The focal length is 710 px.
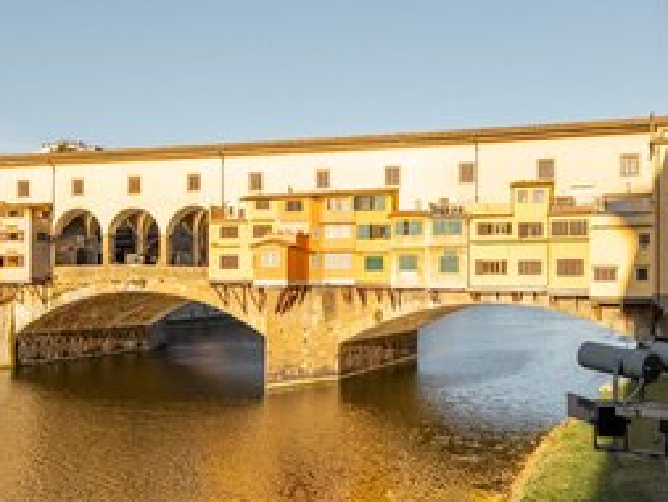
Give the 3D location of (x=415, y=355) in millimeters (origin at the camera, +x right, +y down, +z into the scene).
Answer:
(5600, 6839, 45619)

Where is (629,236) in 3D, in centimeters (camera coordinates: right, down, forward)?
(1196, -60, 2666)

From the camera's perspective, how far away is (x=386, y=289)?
1350 inches

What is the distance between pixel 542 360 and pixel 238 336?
1105 inches

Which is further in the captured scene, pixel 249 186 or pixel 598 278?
pixel 249 186

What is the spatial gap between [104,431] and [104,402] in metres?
6.17

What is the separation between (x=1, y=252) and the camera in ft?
147

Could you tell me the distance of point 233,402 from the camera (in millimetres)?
33806

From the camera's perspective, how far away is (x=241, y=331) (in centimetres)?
6516

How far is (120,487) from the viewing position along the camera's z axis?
72.6 feet

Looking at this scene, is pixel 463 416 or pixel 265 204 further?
pixel 265 204

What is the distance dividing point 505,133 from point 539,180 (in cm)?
387

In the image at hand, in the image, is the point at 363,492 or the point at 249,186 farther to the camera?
the point at 249,186

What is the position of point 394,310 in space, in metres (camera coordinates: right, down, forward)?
(3.37, 3.10, 36.35)

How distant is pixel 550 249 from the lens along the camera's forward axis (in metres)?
28.7

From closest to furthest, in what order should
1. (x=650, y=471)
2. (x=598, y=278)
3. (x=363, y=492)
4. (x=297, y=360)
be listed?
(x=650, y=471)
(x=363, y=492)
(x=598, y=278)
(x=297, y=360)

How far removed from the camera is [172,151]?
4334 cm

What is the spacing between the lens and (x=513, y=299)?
29808mm

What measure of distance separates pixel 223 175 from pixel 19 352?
16508mm

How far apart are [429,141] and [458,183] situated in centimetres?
277

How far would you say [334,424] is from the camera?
28.7m

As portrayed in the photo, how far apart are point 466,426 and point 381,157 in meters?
15.8

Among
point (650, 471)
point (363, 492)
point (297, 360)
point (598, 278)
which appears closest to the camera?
point (650, 471)
